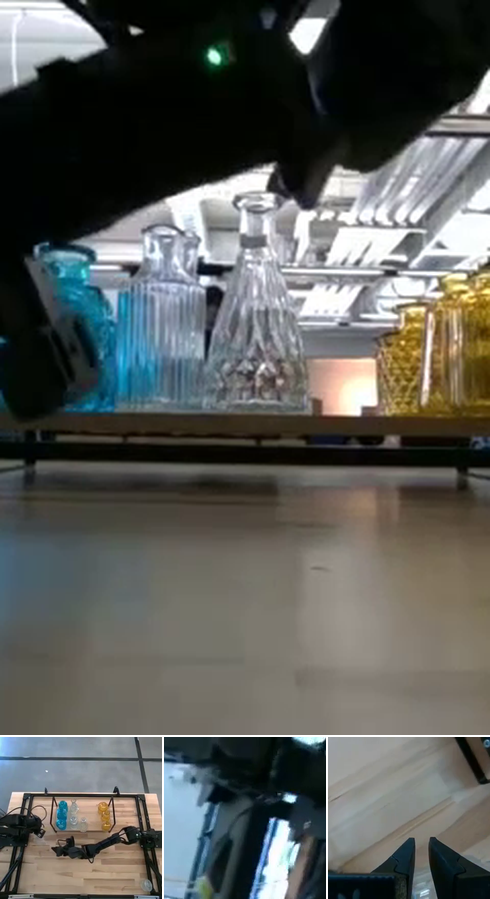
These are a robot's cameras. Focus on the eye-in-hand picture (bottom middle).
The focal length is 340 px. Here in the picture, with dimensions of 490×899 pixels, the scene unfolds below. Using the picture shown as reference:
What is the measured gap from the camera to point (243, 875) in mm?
708

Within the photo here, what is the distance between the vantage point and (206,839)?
2.977m

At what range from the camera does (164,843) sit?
2935 millimetres

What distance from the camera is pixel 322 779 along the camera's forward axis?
0.333 m

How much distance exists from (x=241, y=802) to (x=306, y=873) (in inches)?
14.49

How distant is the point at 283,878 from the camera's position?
0.561m

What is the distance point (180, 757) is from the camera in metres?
0.337

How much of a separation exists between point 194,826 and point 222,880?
2.263 meters

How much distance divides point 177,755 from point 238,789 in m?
0.062

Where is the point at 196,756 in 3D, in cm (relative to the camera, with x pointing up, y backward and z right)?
(5.2, -31.9, -3.9)

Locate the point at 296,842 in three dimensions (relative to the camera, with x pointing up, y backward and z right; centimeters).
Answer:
(-3.7, -52.7, 8.0)

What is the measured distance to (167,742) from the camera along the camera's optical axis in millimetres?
340

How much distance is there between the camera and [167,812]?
294.9 cm

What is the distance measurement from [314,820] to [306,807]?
0.128 ft

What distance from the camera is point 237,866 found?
70.3cm

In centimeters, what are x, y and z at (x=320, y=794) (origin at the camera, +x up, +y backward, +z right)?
(2.4, -34.4, 7.6)
